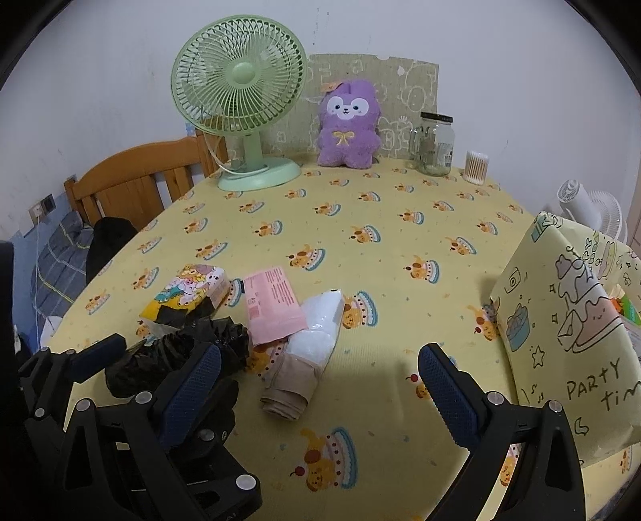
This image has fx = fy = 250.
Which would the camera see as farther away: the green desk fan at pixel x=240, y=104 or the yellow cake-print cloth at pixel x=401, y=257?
It's the green desk fan.
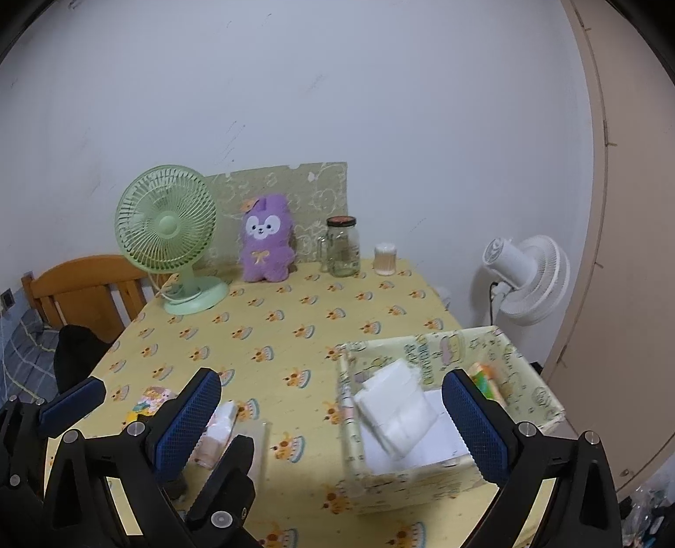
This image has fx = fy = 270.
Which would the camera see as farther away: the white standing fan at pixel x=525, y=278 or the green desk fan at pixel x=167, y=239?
It's the white standing fan.
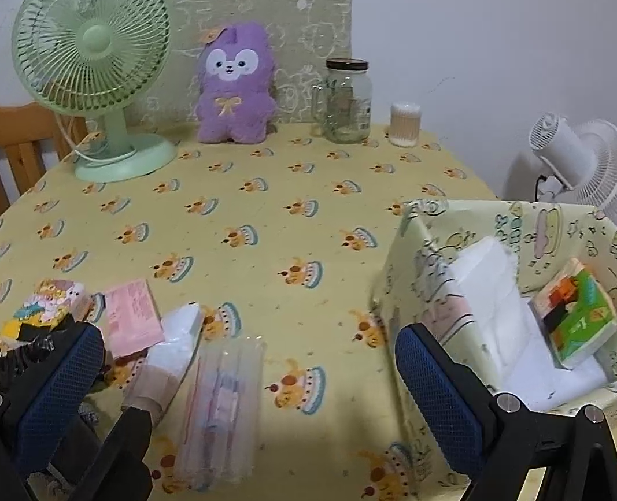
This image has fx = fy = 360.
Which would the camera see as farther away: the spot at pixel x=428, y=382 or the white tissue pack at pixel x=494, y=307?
It's the white tissue pack at pixel x=494, y=307.
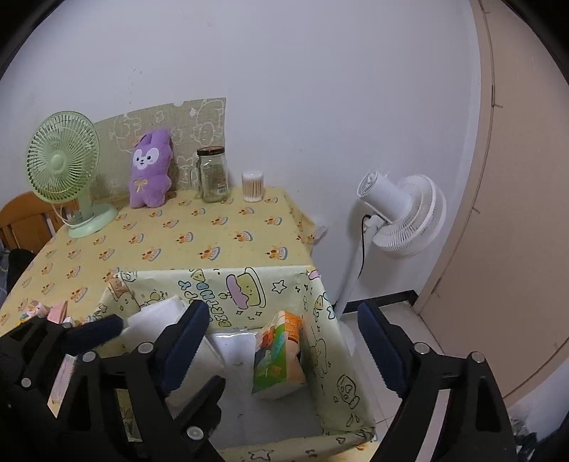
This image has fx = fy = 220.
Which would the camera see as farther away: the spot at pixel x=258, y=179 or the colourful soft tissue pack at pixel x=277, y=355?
It's the spot at pixel x=258, y=179.
